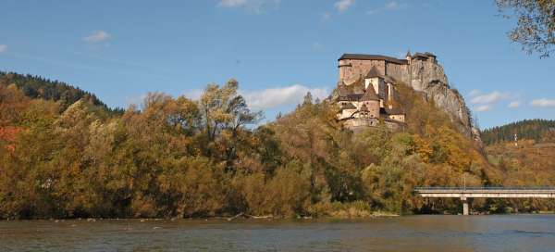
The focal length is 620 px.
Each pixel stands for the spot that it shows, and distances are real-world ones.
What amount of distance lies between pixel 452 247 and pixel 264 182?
26170 mm

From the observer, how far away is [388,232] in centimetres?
3897

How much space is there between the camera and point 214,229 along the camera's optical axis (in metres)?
38.2

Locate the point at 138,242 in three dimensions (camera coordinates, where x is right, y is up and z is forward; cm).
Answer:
(-655, -546, 2922)

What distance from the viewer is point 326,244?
30609mm

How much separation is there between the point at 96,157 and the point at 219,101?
12503 millimetres

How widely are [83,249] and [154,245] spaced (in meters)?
3.41

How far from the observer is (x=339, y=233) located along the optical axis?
36.8 m

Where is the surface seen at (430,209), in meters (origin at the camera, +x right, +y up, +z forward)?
(19.68, -10.76, 79.88)

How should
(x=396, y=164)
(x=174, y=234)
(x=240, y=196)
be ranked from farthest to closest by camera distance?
(x=396, y=164) → (x=240, y=196) → (x=174, y=234)

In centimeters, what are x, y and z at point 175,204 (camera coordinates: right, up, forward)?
(-804, -615, 4891)

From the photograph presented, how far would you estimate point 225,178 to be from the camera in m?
51.8

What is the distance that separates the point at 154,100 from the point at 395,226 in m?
22.7

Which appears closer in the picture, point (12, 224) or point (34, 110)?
point (12, 224)

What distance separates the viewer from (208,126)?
54.0 m

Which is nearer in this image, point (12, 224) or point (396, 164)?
point (12, 224)

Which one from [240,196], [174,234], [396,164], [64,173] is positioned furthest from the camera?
[396,164]

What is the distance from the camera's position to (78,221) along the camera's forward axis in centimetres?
4156

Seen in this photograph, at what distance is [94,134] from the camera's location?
1850 inches

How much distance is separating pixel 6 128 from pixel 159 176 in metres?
15.4

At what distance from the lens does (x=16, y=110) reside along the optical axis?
60250 mm

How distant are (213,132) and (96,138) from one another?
11360 millimetres

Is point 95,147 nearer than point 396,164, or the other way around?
point 95,147
